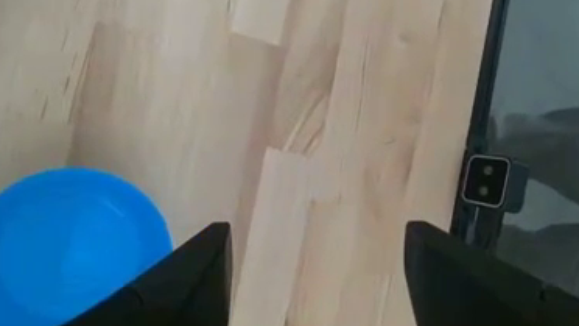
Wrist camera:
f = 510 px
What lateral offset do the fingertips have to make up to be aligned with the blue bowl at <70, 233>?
14.9cm to the left
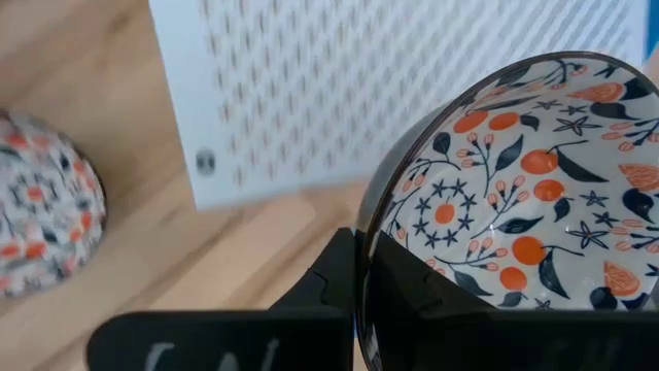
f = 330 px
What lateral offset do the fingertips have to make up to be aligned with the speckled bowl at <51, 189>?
22.3cm to the left
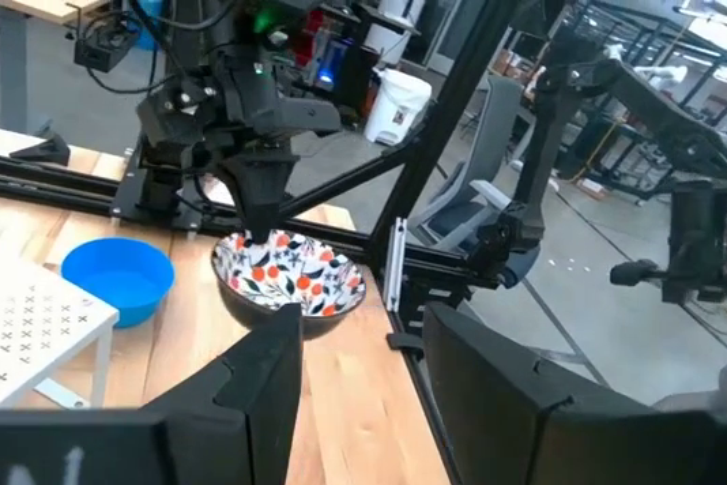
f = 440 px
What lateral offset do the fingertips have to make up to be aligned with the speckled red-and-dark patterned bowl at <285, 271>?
4.7cm to the left
